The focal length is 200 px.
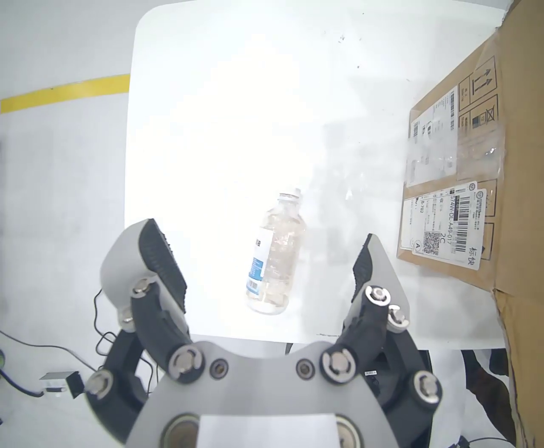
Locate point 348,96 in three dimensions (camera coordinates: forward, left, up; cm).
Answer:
(32.1, -13.7, 21.2)

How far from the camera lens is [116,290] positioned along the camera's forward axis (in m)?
0.080

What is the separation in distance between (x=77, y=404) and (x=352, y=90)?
1.866 m

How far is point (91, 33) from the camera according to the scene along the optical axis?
1019 millimetres

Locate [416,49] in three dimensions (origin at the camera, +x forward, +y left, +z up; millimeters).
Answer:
(305, -251, 293)

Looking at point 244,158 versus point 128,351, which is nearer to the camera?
point 128,351

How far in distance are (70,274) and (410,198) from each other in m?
1.483

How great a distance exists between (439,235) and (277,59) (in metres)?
0.360

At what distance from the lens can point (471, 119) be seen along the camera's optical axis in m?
0.184

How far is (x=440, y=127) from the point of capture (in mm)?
237

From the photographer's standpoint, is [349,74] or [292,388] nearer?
[292,388]

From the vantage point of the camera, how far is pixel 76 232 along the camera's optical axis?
1.023 meters

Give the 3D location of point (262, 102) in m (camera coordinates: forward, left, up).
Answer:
(0.336, 0.002, 0.208)

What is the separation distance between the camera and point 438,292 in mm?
312

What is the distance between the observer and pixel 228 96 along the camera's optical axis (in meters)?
0.342

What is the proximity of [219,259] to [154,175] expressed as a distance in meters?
0.191

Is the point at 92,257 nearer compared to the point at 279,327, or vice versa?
the point at 279,327

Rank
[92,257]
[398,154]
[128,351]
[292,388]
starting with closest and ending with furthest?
[292,388], [128,351], [398,154], [92,257]

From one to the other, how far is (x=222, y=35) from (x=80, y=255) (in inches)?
48.37

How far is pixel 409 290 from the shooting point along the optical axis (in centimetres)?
31.7

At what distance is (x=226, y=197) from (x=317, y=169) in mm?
157

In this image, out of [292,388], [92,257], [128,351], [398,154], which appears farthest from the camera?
[92,257]

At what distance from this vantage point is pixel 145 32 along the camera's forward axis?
1.151ft
